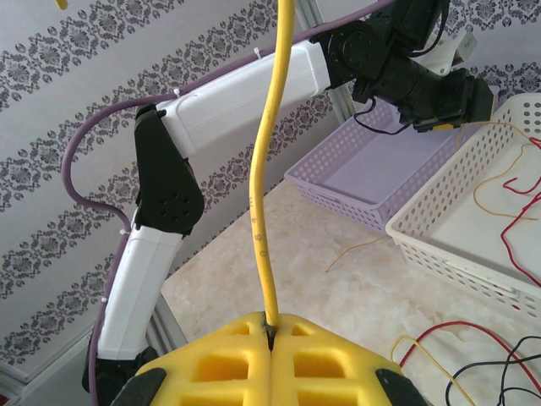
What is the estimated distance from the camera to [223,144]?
2.633ft

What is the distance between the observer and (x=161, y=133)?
31.2 cm

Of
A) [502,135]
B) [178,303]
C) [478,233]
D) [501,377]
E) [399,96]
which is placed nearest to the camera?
[501,377]

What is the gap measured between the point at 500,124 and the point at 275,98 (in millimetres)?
585

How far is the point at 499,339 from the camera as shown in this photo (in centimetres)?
35.6

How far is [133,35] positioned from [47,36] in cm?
14.4

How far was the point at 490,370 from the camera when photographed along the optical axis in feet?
1.12

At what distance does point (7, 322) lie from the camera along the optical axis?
26.07 inches

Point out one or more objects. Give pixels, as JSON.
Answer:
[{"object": "thick yellow cable", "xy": [257, 171]}]

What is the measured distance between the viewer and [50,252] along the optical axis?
2.194 ft

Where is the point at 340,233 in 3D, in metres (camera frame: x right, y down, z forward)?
(0.125, 0.047, 0.599)

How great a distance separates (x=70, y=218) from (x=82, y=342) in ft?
0.89

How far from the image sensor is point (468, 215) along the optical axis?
1.627ft

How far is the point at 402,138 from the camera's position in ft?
2.39

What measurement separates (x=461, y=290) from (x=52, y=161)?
0.72 metres

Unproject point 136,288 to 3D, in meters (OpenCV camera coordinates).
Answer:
(-0.158, 0.097, 0.390)

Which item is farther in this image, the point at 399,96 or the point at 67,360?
the point at 67,360
